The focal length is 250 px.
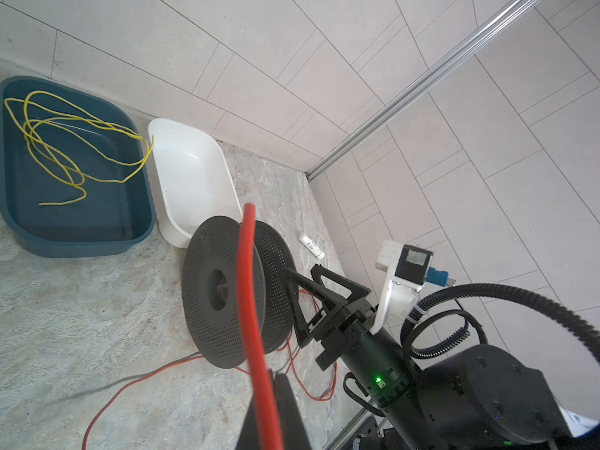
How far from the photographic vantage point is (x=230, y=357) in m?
0.31

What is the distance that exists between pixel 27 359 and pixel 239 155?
589 millimetres

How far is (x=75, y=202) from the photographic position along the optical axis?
0.33 metres

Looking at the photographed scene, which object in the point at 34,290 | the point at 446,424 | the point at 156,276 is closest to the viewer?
the point at 446,424

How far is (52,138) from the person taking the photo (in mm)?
348

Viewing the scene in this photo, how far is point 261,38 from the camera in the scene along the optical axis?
529 mm

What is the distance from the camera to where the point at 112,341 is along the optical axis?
0.30 m

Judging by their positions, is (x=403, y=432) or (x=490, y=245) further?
(x=490, y=245)

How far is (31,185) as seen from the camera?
0.30 meters

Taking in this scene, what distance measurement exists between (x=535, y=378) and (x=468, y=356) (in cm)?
4.6

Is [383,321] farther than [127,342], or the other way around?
[127,342]

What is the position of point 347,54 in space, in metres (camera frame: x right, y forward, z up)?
(0.107, 0.650, 0.382)

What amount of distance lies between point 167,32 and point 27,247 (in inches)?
15.84

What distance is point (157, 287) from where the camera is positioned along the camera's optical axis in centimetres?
37.6

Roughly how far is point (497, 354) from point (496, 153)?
0.69 metres

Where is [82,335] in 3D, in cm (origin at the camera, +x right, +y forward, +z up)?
(-27.6, 27.9, -13.0)

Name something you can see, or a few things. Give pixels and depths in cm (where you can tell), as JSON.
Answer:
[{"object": "red cable", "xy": [249, 291]}, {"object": "black spool", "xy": [200, 312], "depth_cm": 36.2}]

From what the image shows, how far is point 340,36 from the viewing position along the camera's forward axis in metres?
0.60
